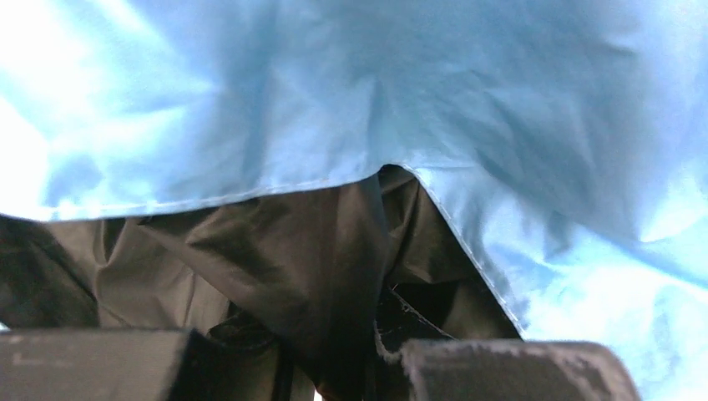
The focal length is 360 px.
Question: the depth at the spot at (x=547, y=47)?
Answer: around 11.6 cm

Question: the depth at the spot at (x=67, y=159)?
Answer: around 12.6 cm

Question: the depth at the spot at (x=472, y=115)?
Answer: around 12.7 cm

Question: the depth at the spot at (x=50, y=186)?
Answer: around 12.6 cm

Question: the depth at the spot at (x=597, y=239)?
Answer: around 13.1 cm

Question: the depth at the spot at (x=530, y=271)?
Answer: around 12.8 cm

